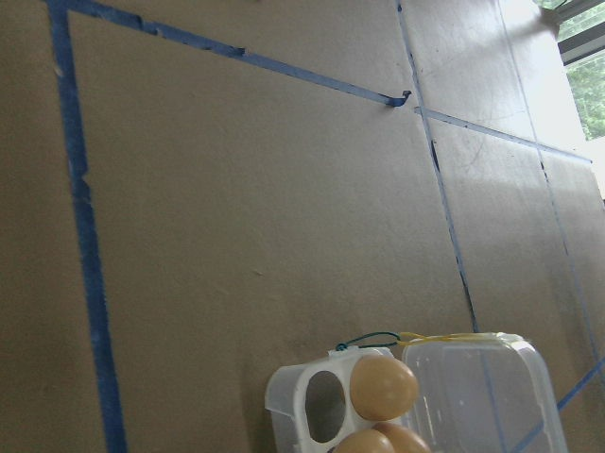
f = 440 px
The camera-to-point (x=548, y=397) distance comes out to 25.0 cm.
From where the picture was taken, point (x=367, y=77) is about 45.8 cm away.
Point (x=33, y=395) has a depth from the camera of 20.1 cm.
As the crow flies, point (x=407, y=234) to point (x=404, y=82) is 18.9 cm.
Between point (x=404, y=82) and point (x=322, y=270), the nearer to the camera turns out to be point (x=322, y=270).
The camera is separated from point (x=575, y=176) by 95.4 cm.
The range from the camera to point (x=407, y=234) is 44.5 cm.
